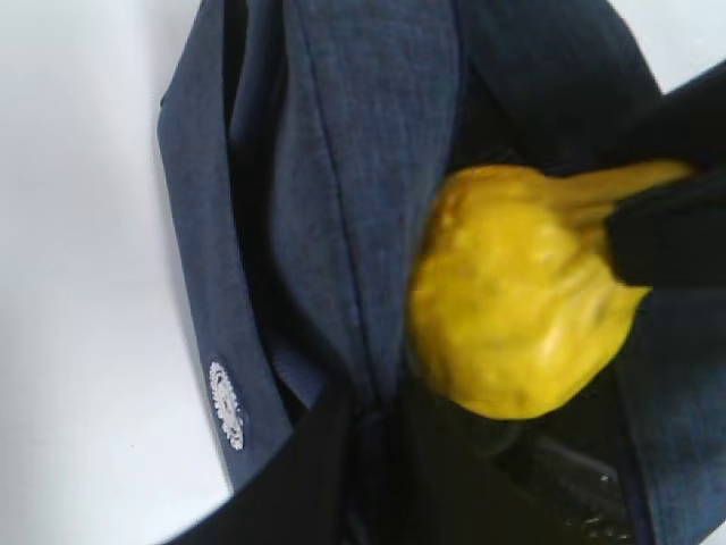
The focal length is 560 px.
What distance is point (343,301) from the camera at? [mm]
106 mm

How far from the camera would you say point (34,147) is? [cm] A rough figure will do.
29 cm

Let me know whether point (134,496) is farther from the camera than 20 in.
nope

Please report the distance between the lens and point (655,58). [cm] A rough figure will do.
40 cm

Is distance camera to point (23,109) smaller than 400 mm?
yep

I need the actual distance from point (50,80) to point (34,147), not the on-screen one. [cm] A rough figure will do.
4 cm

